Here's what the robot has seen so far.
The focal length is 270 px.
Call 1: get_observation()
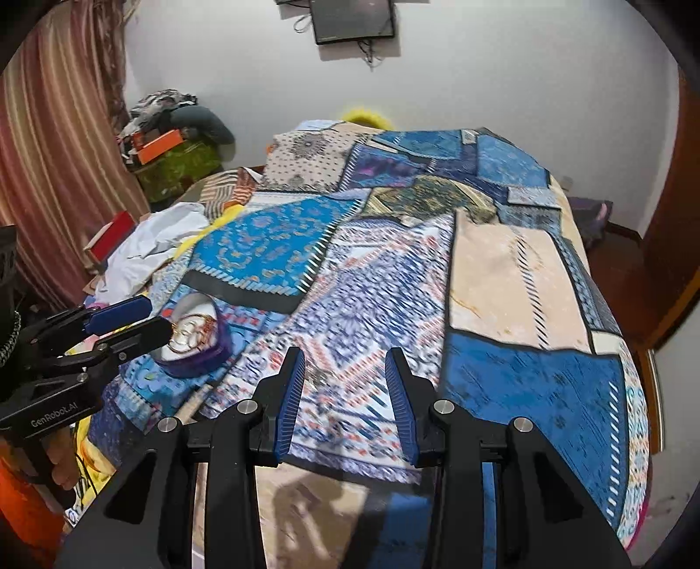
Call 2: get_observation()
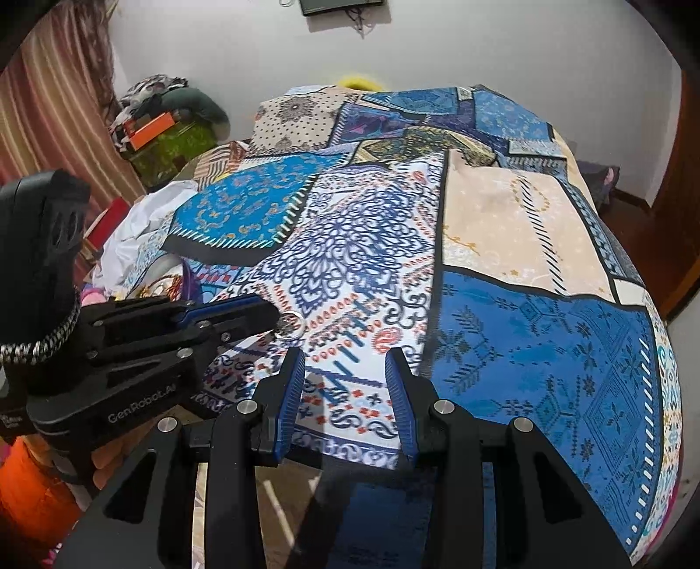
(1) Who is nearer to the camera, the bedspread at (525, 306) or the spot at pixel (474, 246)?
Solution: the bedspread at (525, 306)
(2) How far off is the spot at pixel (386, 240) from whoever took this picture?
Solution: roughly 7.7 inches
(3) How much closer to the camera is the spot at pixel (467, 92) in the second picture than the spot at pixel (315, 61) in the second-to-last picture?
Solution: 19.7 inches
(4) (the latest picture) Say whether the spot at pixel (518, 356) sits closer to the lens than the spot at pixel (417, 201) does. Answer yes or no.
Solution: yes
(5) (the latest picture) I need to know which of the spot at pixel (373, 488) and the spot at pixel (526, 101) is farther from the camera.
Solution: the spot at pixel (526, 101)
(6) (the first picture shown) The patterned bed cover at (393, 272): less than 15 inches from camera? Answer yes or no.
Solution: yes
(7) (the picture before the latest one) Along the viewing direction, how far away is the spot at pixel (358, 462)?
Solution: roughly 5.4 inches
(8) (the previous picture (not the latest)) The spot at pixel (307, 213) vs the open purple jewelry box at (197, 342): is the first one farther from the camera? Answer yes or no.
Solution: yes
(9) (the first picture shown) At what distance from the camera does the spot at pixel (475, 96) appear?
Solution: roughly 38.5 inches
